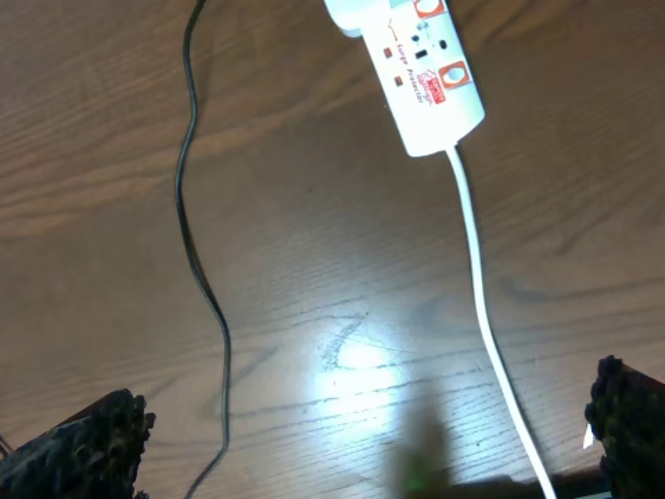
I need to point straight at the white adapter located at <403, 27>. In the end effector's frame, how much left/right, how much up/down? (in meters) It's 0.038 m to the right and 0.082 m up.
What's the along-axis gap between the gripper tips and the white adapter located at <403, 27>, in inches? 11.5 in from the fingertips.
